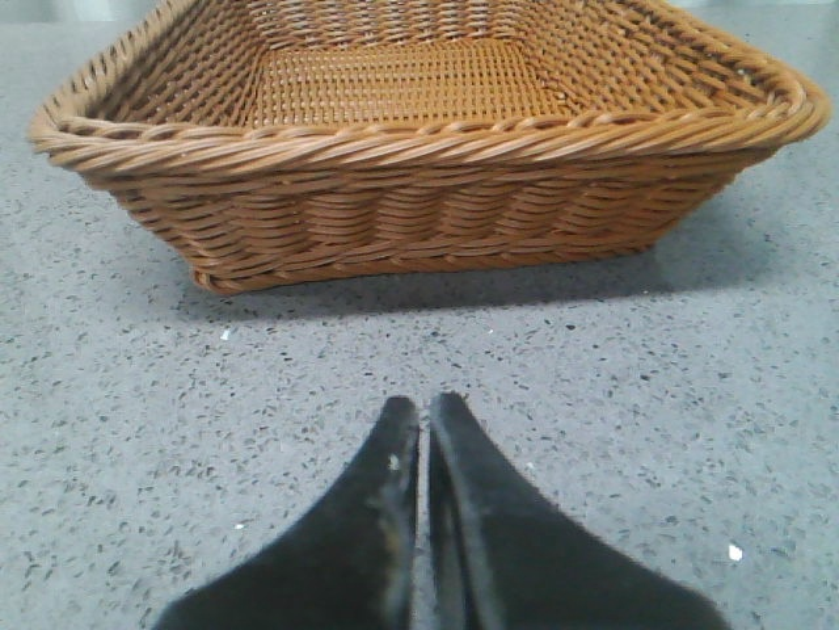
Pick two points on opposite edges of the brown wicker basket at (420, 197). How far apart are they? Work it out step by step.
Physical size ≈ 21.4 cm
Edges: (33, 147), (783, 147)
Apparent size = 783 - 33 = 750 px
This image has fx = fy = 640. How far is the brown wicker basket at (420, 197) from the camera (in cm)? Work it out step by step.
Depth = focal length · physical size / apparent size = 640 · 21.4 / 750 = 18.3 cm
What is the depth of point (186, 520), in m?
0.154
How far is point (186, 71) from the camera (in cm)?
29.1
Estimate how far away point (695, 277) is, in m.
0.239
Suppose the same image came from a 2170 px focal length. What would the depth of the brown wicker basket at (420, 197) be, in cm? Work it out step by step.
Depth = focal length · physical size / apparent size = 2170 · 21.4 / 750 = 61.9 cm
